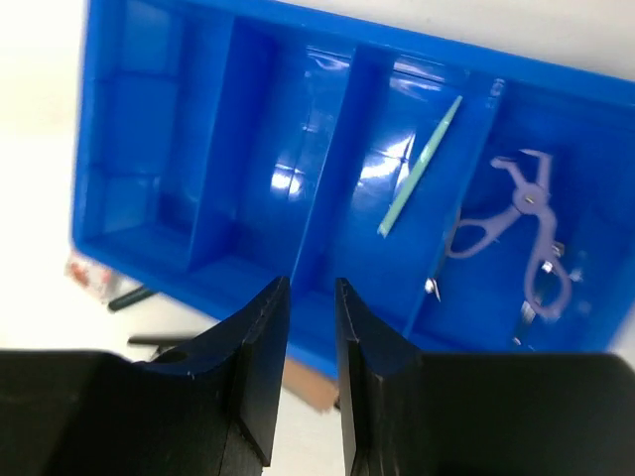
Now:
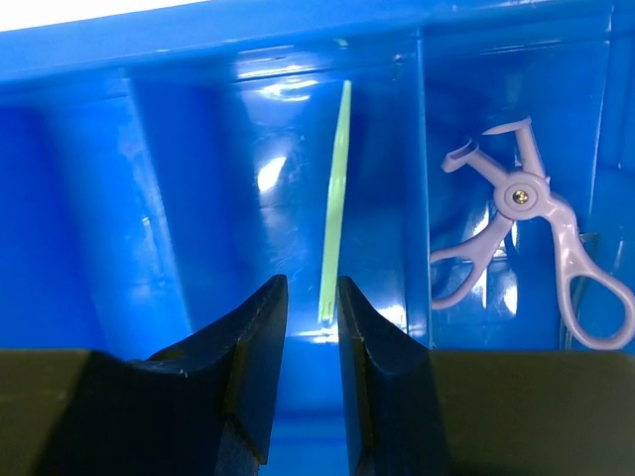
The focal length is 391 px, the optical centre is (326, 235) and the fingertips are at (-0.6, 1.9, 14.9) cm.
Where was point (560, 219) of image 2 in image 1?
[546, 221]
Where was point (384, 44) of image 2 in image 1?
[487, 82]
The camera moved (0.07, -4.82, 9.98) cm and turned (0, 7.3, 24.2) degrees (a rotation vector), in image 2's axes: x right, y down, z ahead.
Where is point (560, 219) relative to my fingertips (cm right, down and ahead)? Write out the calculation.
Match in image 1: (546, 221)
Lens distortion: small
Corrected for the turn = (546, 221) rotated by (0, -7.3, -24.2) degrees = (463, 148)
Shift in x = 463 - 560 = -97 px
Pixels from centre = 463 - 326 = 137 px
Depth = (focal length * move right - pixels from centre * move ahead) / shift = (391 * 0.07 - 137 * 9.98) / (-97) = (27.37 - 1367.26) / (-97) = -1339.89 / (-97) = 13.8 cm
Right of the camera = (x - centre x) * depth / focal length = (560 - 326) * 13.8 / 391 = 8.3 cm
Down from the camera = (y - centre y) * depth / focal length = (219 - 235) * 13.8 / 391 = -0.6 cm
From the fingertips = (right, down, depth) - fingertips = (8.3, -0.6, 13.8) - (-0.6, 1.9, 14.9) = (8.9, -2.5, -1.1) cm
Between the fingers? no
